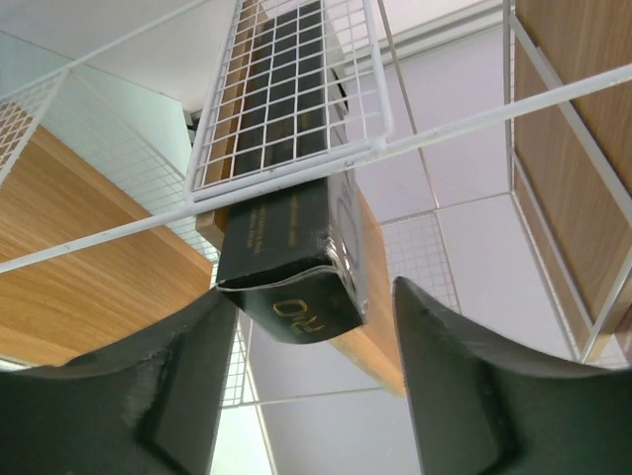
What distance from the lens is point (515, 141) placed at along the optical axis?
1.188 feet

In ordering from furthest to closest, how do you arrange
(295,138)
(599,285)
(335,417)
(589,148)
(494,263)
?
(335,417) → (494,263) → (599,285) → (589,148) → (295,138)

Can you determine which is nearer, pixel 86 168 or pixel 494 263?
pixel 86 168

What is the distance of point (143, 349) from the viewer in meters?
0.081

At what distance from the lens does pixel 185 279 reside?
18.67 inches

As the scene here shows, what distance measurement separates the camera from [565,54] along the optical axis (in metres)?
0.210

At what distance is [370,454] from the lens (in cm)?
61.5

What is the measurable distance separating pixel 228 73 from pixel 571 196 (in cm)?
22.2

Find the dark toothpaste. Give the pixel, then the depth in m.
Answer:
(286, 237), 0.124 m

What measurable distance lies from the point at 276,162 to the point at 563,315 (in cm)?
30.9

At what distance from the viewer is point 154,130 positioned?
489 millimetres

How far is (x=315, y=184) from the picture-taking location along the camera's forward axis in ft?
0.433

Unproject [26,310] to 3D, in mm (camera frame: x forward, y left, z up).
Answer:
(293, 220, -56)

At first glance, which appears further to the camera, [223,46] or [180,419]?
[223,46]

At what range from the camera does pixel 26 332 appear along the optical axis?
11.41 inches

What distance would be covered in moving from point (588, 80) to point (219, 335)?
0.129m

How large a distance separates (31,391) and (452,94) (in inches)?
22.77

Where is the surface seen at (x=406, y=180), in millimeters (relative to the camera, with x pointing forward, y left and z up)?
(561, -131, 82)
